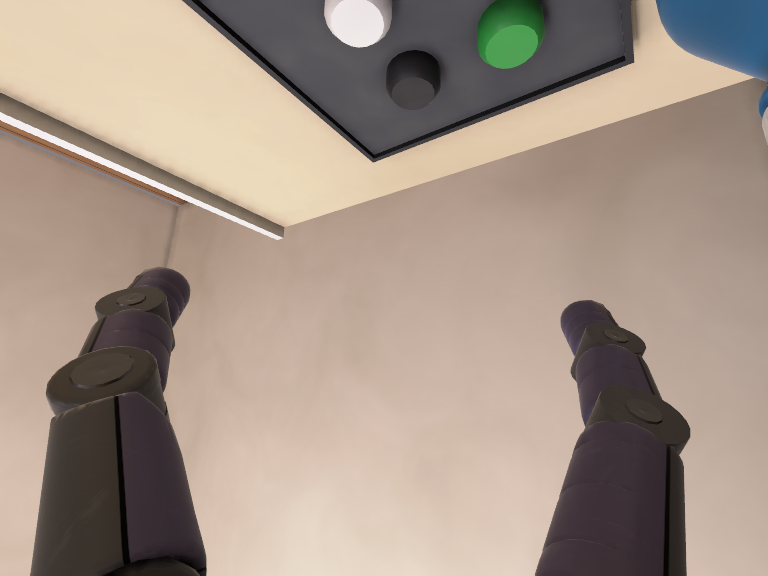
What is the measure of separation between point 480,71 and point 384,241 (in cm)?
103.2

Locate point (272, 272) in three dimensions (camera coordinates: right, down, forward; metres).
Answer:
(-0.460, -0.064, 1.569)

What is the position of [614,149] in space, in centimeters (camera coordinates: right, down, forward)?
(55.8, -33.5, 92.1)

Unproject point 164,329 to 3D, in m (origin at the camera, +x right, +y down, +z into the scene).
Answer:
(-0.060, 0.011, 0.104)

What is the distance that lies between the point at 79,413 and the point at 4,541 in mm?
2221

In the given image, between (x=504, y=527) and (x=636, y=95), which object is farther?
(x=504, y=527)

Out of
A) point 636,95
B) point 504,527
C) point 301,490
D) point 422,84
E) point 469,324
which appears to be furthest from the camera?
point 301,490

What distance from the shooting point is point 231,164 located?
0.359 meters

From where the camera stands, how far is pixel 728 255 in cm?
75.1

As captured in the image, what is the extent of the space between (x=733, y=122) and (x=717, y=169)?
107 mm

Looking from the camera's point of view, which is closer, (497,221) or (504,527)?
(504,527)

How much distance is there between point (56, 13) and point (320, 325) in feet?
3.801

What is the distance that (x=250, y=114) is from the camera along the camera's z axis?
0.962ft

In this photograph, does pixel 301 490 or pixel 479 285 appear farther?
pixel 301 490

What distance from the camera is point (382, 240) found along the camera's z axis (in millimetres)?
1271

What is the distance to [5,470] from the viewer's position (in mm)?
1507

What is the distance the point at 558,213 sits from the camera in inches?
37.82

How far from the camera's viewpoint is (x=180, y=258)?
2058 millimetres

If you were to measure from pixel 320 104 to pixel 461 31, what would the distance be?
10.5 cm

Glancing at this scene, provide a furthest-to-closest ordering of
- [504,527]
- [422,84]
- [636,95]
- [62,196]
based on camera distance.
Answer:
[62,196], [504,527], [636,95], [422,84]

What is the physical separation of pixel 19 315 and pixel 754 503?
7.799ft

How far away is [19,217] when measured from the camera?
1640mm

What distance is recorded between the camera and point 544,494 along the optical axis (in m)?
0.830
